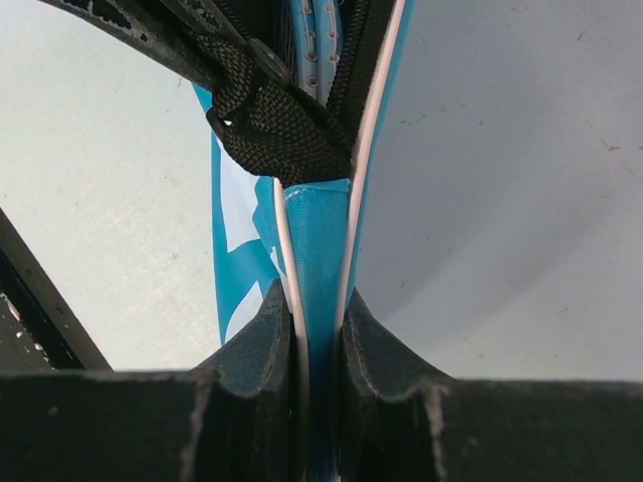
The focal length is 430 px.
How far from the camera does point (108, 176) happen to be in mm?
329

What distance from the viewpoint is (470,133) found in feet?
1.054

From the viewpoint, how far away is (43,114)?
0.334 m

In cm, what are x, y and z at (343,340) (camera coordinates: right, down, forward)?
(0.5, 2.2, 9.5)

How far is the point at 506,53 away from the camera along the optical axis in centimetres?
32.4

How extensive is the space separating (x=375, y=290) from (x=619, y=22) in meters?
0.273

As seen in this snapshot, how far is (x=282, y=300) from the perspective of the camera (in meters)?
0.122

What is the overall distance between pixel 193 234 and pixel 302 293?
24.3 centimetres

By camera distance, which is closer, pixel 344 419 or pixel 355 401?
pixel 355 401

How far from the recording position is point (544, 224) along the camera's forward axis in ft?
1.034

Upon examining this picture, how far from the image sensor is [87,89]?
0.334 metres

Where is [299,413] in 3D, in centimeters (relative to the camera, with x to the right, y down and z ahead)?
(-0.5, 3.9, 9.9)

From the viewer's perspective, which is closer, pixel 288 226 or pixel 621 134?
pixel 288 226

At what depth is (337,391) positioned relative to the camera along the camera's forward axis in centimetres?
10.0

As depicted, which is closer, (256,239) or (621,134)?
(256,239)

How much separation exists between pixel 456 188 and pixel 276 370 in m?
0.271

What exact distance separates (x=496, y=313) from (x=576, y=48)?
0.208 meters

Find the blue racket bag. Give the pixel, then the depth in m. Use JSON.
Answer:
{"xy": [314, 236], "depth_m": 0.099}
